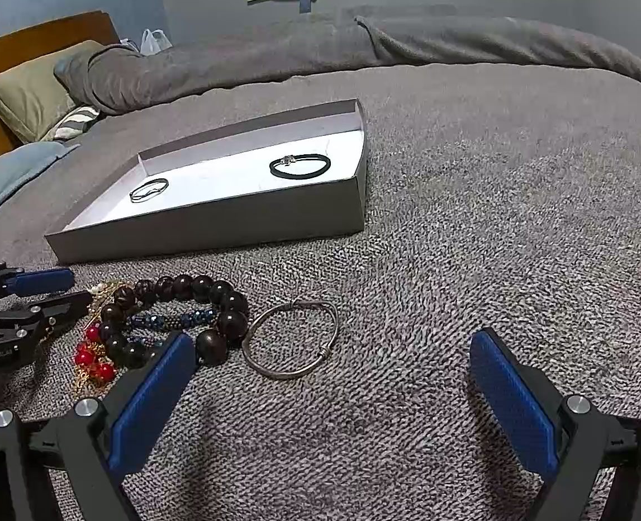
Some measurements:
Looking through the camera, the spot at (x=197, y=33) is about 197.5 centimetres away.
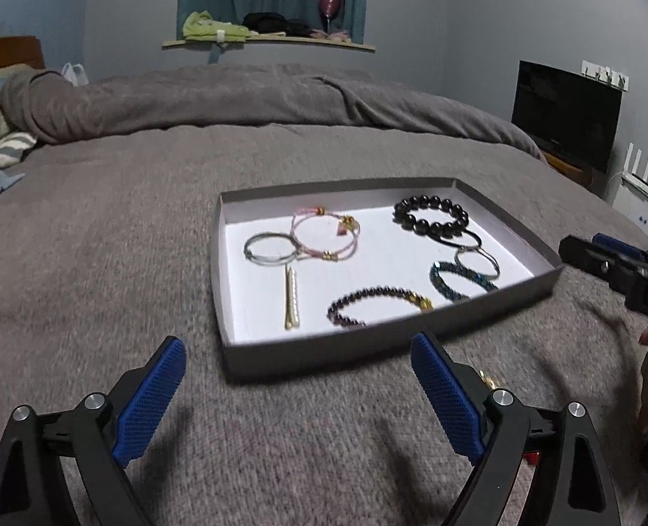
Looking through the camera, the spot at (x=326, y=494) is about 10.1 centimetres away.
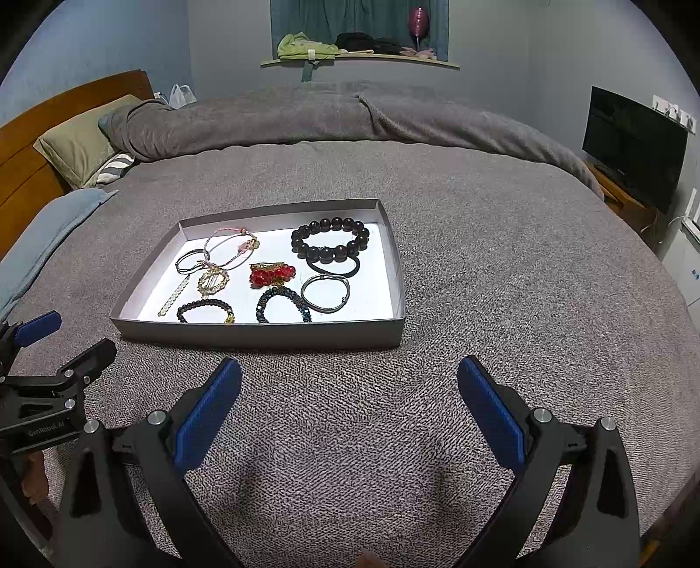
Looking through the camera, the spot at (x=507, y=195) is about 41.9 centimetres away.
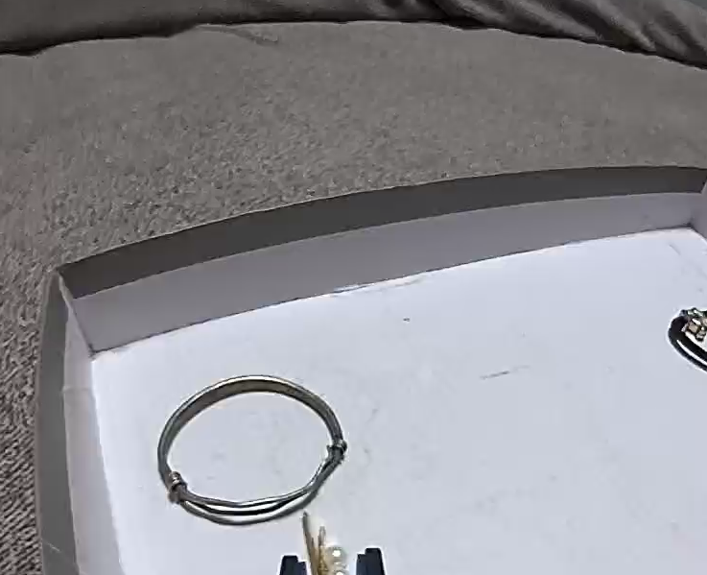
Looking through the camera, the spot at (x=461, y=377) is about 17.9 centimetres away.
